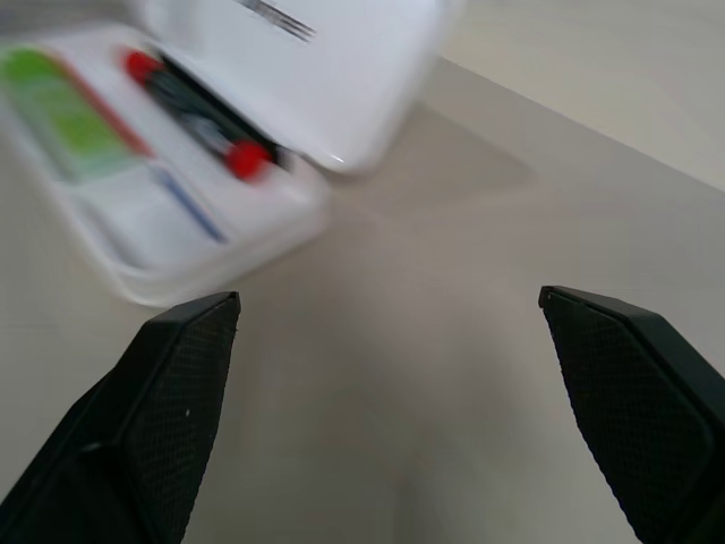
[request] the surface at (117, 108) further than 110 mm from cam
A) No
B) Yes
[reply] B) Yes
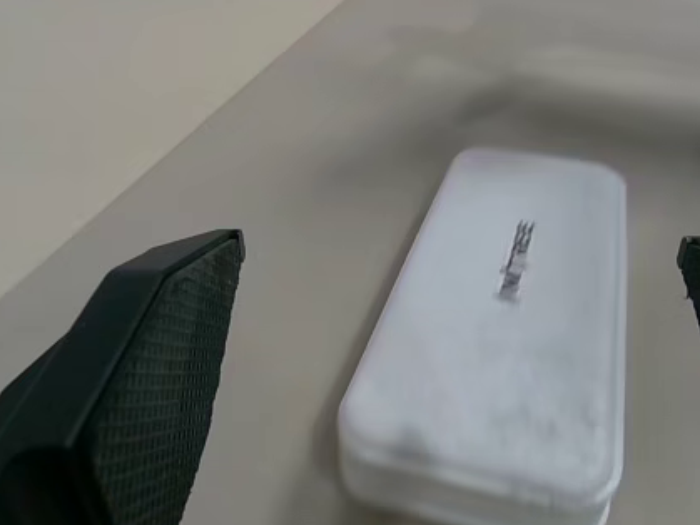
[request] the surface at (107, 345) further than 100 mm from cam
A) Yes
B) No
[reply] B) No
